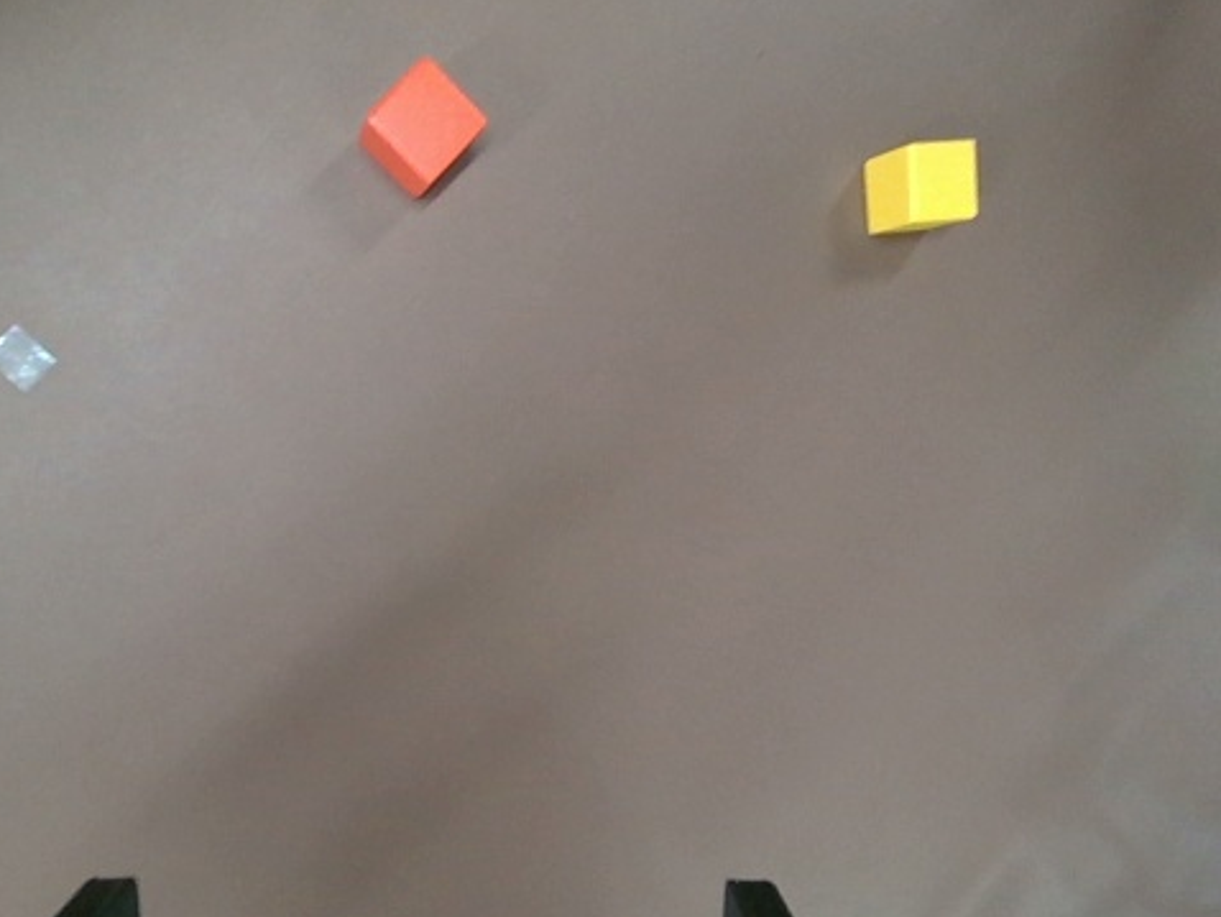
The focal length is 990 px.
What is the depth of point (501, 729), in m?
0.650
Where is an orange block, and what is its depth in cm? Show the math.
Location: (425, 121)
Opposite edges: (383, 166), (459, 90)
Size in the image = √((459 - 383)² + (166 - 90)²) = 107 px
Actual size ≈ 5.9 cm
Depth = focal length · actual size / size in the image = 990 · 5.9 / 107 = 54.6 cm
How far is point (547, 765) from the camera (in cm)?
66.1
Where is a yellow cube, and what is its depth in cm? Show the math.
Location: (925, 182)
Opposite edges: (917, 144), (925, 228)
Size in the image = √((925 - 917)² + (228 - 144)²) = 84 px
Actual size ≈ 5.2 cm
Depth = focal length · actual size / size in the image = 990 · 5.2 / 84 = 61.3 cm
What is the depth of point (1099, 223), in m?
0.713
